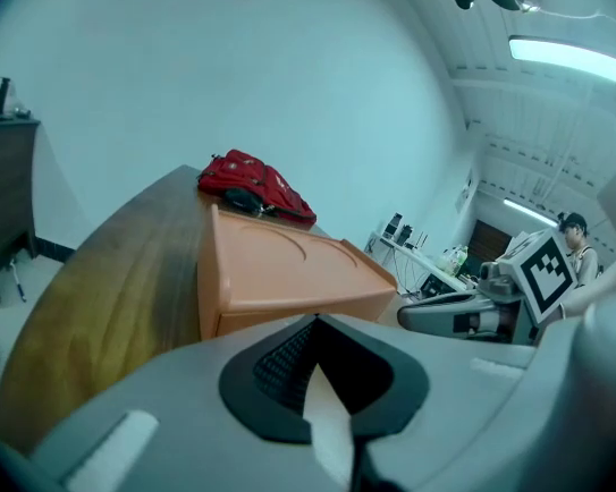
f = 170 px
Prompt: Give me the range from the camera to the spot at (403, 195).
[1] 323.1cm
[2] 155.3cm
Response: [2]

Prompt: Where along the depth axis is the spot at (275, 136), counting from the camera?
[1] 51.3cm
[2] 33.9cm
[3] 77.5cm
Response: [3]

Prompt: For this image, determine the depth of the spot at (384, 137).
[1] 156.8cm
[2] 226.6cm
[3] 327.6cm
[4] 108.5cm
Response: [4]

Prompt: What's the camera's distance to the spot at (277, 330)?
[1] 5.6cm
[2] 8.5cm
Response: [2]

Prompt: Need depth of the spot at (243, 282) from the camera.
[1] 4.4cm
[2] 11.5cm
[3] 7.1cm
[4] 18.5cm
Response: [2]

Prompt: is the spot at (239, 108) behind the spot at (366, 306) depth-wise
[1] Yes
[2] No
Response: [1]

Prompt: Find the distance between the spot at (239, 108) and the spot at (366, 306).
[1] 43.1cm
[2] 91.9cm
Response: [2]

